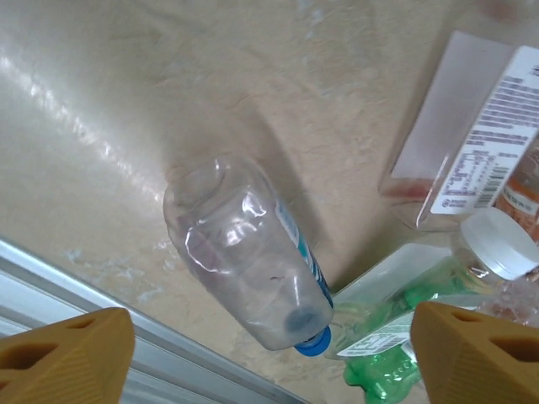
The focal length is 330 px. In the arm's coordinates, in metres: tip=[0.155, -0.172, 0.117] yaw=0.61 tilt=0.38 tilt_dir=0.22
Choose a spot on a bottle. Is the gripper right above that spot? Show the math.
Bottle: at (237, 236)
Where the gripper would land: (215, 195)
Offset right in the image: about 0.007 m
Offset up in the image: about -0.018 m
Image right, in the arm's axes = (cos(yaw), sin(yaw)) = (cos(0.61), sin(0.61)) = (0.820, 0.573)
Image up, in the arm's axes = (-sin(yaw), cos(yaw)) = (-0.573, 0.820)
Move = offset right * image right + offset up * image up = 0.007 * (0.820, 0.573) + (-0.018) * (-0.573, 0.820) = (0.016, -0.011) m
Goal = tip + move = (0.155, -0.172) + (0.016, -0.011) = (0.171, -0.183) m
Length of the move = sqrt(0.016^2 + (-0.011)^2) = 0.019 m
Lined up (within 0.02 m)? 0.019 < 0.02, so yes
